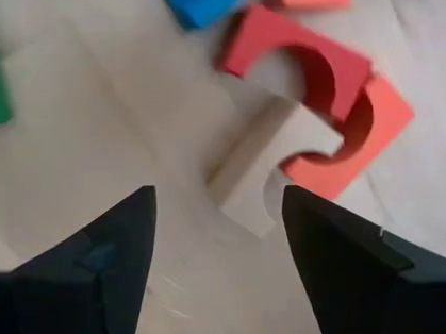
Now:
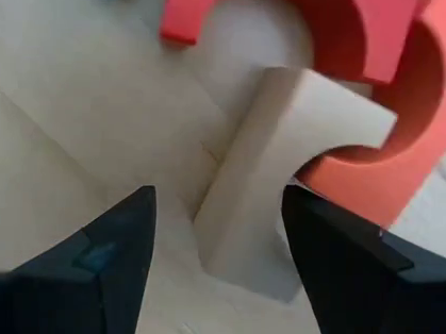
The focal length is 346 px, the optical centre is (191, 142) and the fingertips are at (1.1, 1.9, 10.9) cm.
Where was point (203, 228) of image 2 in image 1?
[215, 190]
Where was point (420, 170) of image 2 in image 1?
[352, 174]
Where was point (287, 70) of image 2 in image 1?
[287, 101]
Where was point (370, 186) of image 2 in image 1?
[323, 178]
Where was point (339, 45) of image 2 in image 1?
[319, 92]
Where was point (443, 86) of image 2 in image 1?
[370, 128]
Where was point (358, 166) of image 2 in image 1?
[317, 165]
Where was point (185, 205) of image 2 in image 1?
[203, 173]
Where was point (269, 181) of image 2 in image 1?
[263, 167]
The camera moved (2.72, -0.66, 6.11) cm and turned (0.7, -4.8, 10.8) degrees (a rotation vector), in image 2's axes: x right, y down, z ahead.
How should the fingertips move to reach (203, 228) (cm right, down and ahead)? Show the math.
In image 1: (215, 190)
Lens distortion: small
With the camera's turn undone = (215, 190) rotated by (-0.7, 4.8, -10.8) degrees = (253, 187)
Parallax in x = 253 - 203 = 50 px
Pixels from centre = 253 - 191 = 62 px
Depth = (focal length * move right - pixels from centre * move ahead) / parallax = (346 * 2.72 - 62 * 6.11) / 50 = (941.12 - 378.82) / 50 = 562.3 / 50 = 11.2 cm
Right of the camera = (x - centre x) * depth / focal length = (203 - 191) * 11.2 / 346 = 0.4 cm
Down from the camera = (y - centre y) * depth / focal length = (228 - 142) * 11.2 / 346 = 2.8 cm
From the fingertips = (right, down, depth) - fingertips = (0.4, 2.8, 11.2) - (1.1, 1.9, 10.9) = (-0.7, 0.9, 0.3) cm
Is that point where the fingertips would close? yes
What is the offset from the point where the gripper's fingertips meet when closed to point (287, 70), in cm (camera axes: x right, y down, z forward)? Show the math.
In image 1: (287, 101)
Lens distortion: small
With the camera's turn undone = (287, 101) rotated by (-0.7, 4.8, -10.8) degrees = (309, 84)
Parallax in x = 309 - 287 = 22 px
Pixels from centre = 309 - 191 = 118 px
Depth = (focal length * move right - pixels from centre * move ahead) / parallax = (346 * 2.72 - 118 * 6.11) / 22 = (941.12 - 720.98) / 22 = 220.14 / 22 = 10.0 cm
Right of the camera = (x - centre x) * depth / focal length = (287 - 191) * 10.0 / 346 = 2.8 cm
Down from the camera = (y - centre y) * depth / focal length = (70 - 142) * 10.0 / 346 = -2.1 cm
From the fingertips = (right, down, depth) - fingertips = (2.8, -2.1, 10.0) - (1.1, 1.9, 10.9) = (1.7, -4.0, -0.9) cm
Is that point where the fingertips would close? no
